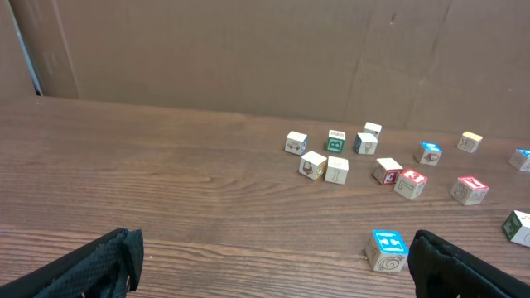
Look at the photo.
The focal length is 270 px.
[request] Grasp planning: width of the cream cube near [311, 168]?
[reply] 4.1 centimetres
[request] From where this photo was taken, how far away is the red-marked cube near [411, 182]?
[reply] 39.0 centimetres
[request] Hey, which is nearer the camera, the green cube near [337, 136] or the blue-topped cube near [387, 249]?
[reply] The blue-topped cube
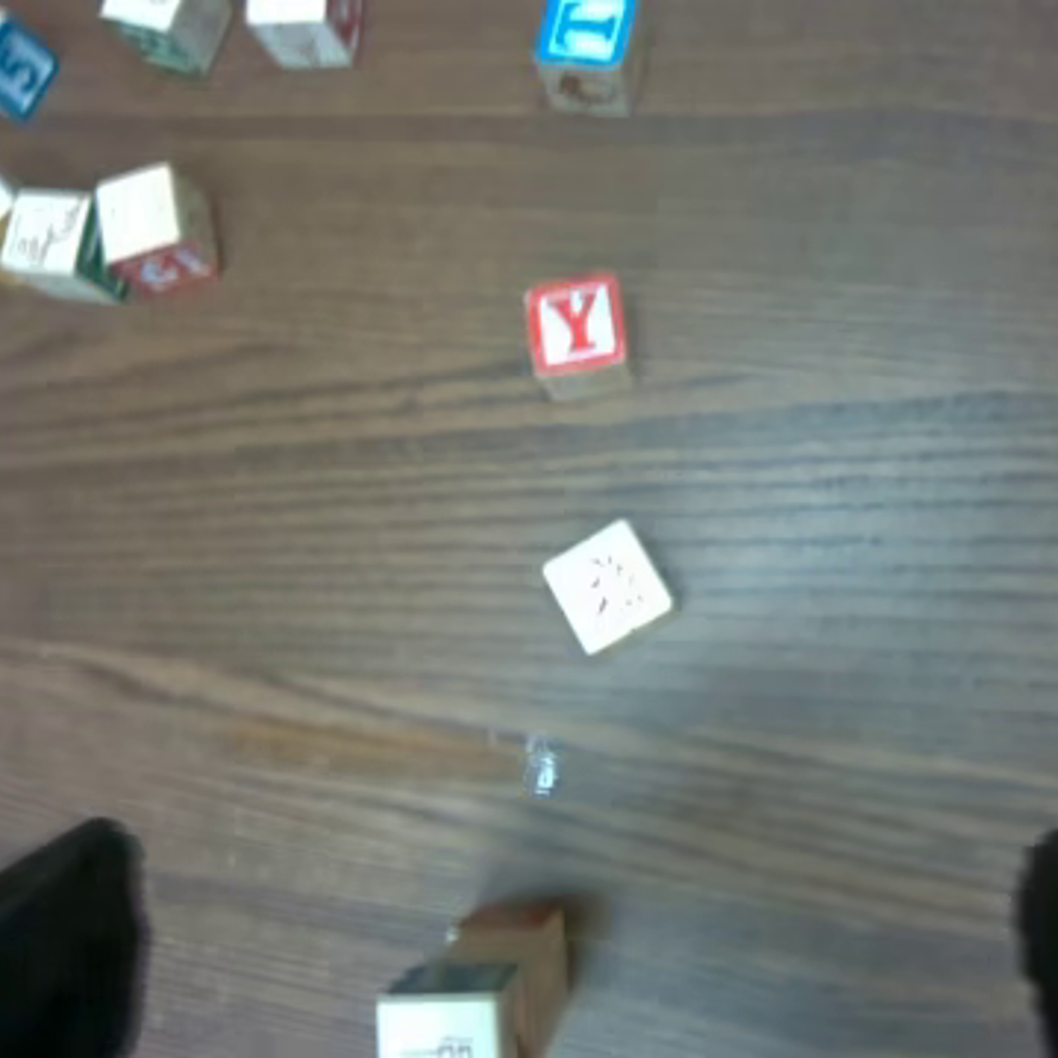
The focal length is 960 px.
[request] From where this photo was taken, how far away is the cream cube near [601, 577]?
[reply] 29.0 centimetres
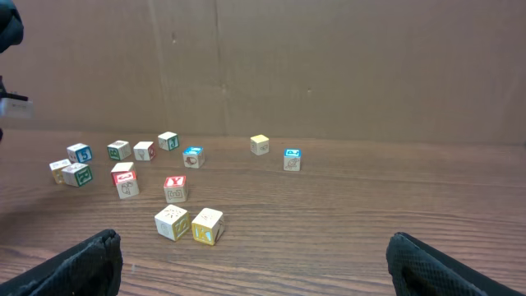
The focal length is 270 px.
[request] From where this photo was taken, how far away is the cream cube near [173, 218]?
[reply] 33.5 centimetres
